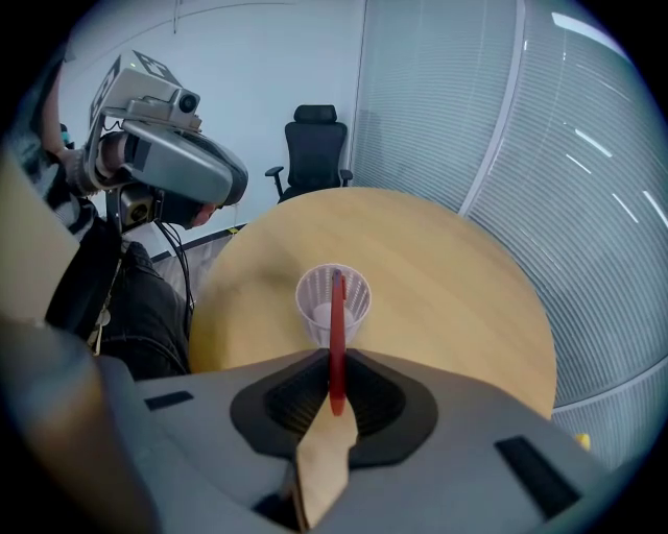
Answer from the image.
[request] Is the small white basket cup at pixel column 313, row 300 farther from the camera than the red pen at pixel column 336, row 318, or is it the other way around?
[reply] the small white basket cup
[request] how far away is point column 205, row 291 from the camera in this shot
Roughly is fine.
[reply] 26 cm
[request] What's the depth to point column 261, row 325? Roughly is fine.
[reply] 23 cm
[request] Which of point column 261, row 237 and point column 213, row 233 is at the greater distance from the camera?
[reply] point column 213, row 233
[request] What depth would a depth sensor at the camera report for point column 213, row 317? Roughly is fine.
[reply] 23 cm
